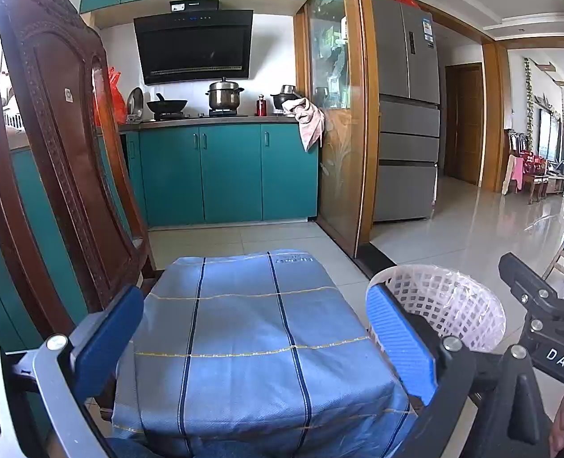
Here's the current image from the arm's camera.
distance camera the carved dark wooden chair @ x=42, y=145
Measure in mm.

224

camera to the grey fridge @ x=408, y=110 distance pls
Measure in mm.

1791

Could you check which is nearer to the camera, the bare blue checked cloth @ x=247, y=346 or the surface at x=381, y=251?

bare blue checked cloth @ x=247, y=346

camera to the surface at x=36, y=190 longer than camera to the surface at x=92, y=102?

Yes

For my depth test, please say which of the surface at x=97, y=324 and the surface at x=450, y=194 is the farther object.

surface at x=450, y=194

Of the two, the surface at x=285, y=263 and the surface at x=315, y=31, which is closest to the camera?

surface at x=285, y=263

